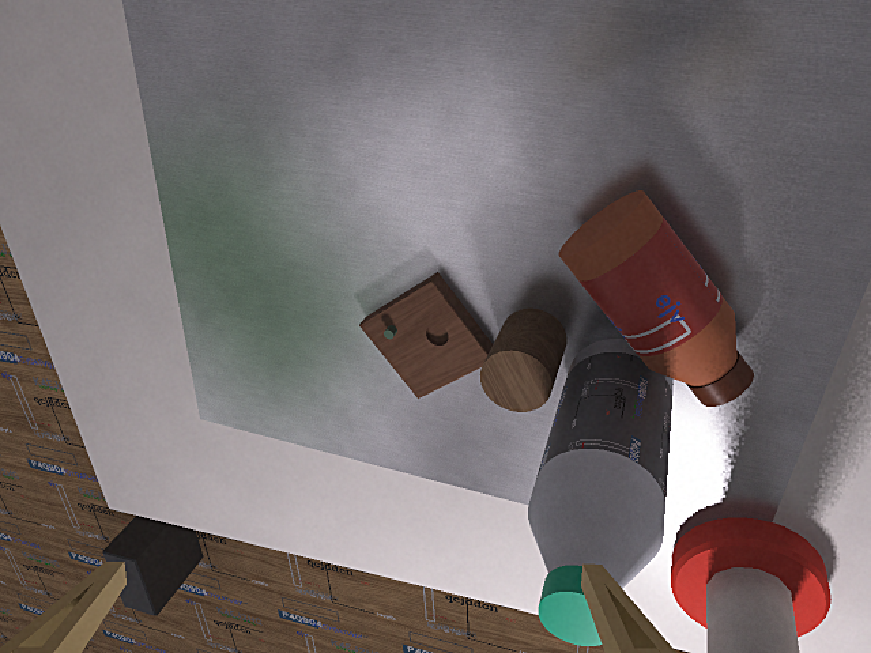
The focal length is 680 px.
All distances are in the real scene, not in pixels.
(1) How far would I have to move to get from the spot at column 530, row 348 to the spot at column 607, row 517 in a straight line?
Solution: 4.1 inches
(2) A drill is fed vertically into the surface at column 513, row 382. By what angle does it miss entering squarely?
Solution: 0°
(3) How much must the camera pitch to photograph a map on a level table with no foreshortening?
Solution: 35°
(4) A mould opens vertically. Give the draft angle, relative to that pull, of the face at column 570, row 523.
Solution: 27°
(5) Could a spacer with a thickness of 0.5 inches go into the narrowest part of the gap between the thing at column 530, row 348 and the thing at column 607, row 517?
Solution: nope
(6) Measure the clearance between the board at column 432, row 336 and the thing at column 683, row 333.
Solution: 3.1 inches
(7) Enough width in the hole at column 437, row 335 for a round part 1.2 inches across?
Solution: nope
